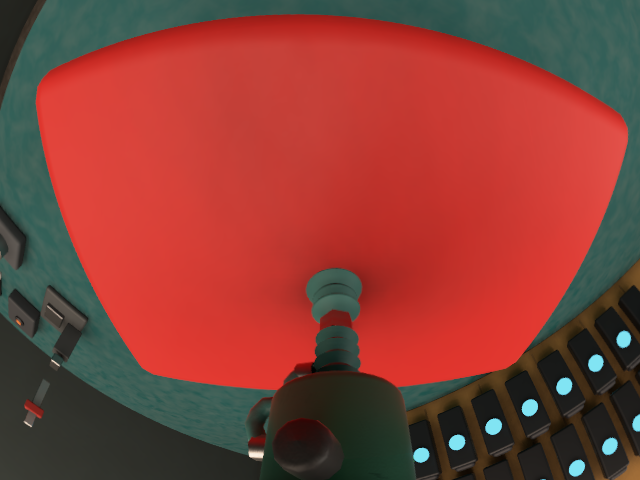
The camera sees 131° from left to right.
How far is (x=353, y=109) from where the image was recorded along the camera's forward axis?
0.271 feet

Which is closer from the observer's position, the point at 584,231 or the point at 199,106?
the point at 199,106

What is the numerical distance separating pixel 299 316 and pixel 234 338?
0.041 meters

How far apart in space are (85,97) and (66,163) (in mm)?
33

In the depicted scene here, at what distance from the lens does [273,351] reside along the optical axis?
14.8 cm

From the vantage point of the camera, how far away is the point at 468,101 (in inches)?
3.14

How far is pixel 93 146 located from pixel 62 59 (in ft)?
1.268

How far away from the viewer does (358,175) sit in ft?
0.312

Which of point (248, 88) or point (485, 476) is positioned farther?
point (485, 476)

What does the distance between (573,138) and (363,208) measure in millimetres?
106

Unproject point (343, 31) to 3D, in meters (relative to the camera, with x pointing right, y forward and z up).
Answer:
(0.007, 0.070, 0.065)

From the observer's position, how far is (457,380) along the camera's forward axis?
72.8 centimetres

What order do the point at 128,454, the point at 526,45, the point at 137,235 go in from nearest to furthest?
the point at 137,235
the point at 526,45
the point at 128,454

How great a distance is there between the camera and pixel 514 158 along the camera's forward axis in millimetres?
90

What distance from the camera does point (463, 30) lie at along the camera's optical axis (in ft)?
0.810

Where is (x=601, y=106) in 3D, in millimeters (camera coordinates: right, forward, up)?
(140, 76, 67)

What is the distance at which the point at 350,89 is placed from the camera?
0.079 m

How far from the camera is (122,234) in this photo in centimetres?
10.5

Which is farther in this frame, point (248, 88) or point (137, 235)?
point (137, 235)

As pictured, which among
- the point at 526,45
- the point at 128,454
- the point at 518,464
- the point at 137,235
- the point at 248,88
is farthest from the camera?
the point at 128,454

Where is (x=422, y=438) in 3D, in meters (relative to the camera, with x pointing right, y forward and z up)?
(0.321, 0.681, -0.622)

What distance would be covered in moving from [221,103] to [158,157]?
0.032 metres

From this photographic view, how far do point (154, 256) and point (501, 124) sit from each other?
0.507ft
